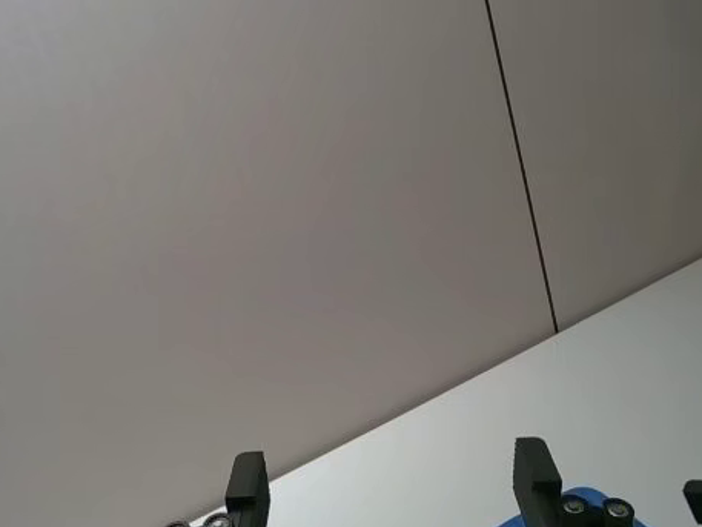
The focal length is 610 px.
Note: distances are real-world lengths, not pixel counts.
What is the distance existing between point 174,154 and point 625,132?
496mm

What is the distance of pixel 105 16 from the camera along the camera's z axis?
467 millimetres

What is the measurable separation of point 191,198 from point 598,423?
0.402 meters

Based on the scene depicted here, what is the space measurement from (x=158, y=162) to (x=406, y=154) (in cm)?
22.9

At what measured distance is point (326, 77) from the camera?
1.776 feet

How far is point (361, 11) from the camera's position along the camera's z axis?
0.544 metres

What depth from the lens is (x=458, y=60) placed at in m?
0.588

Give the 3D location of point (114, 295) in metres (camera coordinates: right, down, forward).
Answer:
(-0.196, 0.027, 0.504)

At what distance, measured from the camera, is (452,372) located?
2.129 ft

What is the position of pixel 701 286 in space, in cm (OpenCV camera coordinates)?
(40.4, 2.7, 69.0)

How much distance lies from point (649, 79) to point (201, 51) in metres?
0.496

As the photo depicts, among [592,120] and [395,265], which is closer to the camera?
[395,265]

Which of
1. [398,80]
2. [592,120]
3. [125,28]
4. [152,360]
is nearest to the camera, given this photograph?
[125,28]

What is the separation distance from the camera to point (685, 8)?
67.9 centimetres

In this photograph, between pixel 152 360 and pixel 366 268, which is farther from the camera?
pixel 366 268

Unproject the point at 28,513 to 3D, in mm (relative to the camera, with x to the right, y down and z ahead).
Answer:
(-270, 209, 505)

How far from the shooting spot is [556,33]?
2.045 ft

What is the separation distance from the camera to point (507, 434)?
0.547 metres

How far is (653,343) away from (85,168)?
559 mm

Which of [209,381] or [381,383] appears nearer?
[209,381]

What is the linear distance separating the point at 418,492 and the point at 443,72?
386 millimetres

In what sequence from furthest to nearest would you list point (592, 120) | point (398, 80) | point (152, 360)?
point (592, 120), point (398, 80), point (152, 360)

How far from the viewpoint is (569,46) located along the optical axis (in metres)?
0.632
